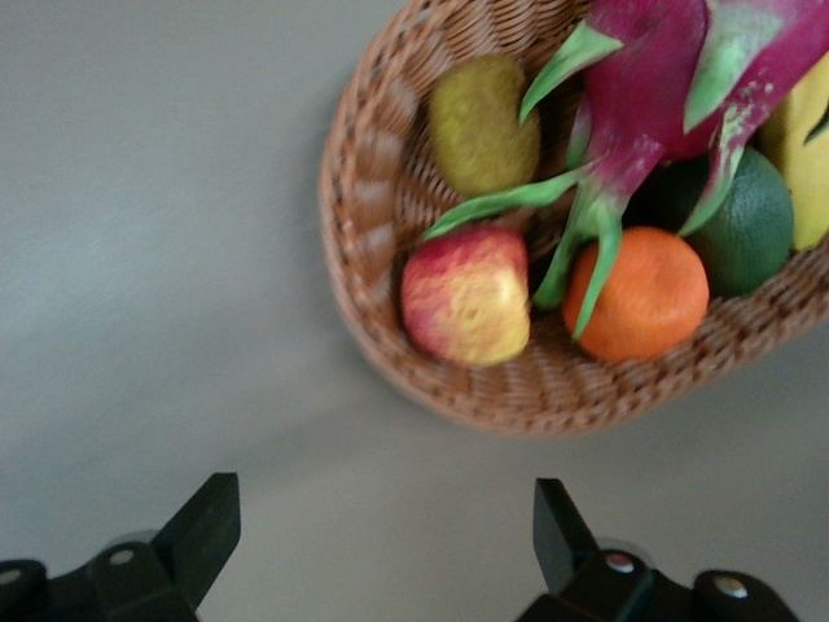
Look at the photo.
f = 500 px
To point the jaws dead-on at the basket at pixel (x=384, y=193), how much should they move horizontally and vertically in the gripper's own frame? Move 0.3 inches to the left and 4.7 inches up.
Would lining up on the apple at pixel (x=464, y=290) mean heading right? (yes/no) yes
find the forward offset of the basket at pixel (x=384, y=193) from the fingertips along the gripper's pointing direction Close to 4.6 inches.
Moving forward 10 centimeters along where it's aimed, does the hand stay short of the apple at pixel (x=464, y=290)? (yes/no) no
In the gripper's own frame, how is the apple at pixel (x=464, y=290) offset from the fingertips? In the end effector's own frame, reaching the apple at pixel (x=464, y=290) takes a move of 1.2 inches to the right, 2.7 inches up and 2.9 inches forward.
